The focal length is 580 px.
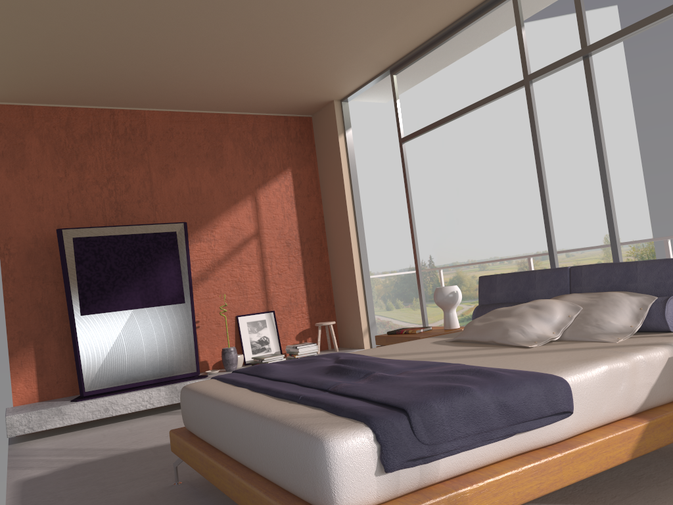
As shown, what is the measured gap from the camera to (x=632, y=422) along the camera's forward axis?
241 centimetres

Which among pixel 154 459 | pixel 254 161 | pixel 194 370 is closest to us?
pixel 154 459

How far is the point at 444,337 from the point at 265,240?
128 inches

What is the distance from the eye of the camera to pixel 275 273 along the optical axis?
6798mm

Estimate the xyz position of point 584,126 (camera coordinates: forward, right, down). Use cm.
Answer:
(2235, 951, -483)

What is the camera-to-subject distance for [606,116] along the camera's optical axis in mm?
22211

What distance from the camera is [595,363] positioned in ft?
7.94

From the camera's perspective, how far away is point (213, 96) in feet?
20.3

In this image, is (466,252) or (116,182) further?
(466,252)

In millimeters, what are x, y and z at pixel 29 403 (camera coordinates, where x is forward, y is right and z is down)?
(5456, -2870, 1412)

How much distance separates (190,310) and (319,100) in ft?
9.17

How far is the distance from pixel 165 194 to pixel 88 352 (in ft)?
6.13

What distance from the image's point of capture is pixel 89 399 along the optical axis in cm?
525

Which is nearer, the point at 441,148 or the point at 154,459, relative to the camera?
the point at 154,459

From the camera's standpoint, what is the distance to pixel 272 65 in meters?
5.52

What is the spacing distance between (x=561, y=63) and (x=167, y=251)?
12.9ft

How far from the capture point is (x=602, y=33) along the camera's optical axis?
22348mm

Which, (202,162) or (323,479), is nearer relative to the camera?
(323,479)

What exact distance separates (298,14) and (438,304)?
253 centimetres

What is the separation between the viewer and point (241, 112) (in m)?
6.79

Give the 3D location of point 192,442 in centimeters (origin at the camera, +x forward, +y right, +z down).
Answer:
(299, -74, 98)

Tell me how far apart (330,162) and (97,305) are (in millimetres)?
3069

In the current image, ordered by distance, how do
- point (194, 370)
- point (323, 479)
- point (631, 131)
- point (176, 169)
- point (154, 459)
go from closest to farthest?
point (323, 479) < point (154, 459) < point (194, 370) < point (176, 169) < point (631, 131)
